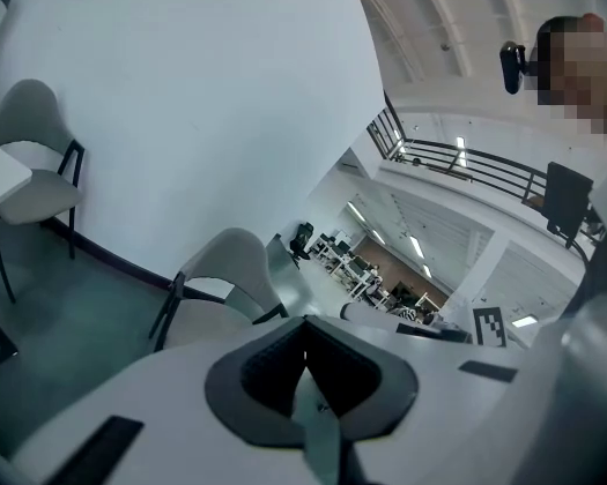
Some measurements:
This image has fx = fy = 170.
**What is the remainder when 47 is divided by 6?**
Five

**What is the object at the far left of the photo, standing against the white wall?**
A grey chair

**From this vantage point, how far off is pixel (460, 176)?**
216cm

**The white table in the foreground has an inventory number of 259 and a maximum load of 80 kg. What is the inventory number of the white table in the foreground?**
The inventory number of the white table is 259.

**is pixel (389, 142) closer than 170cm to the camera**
No

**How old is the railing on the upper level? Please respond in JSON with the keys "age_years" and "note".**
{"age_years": null, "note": "The age of the railing cannot be determined from the photo."}

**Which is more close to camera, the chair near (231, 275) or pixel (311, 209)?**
The chair near (231, 275)

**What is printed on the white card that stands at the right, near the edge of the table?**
A black-and-white square marker pattern

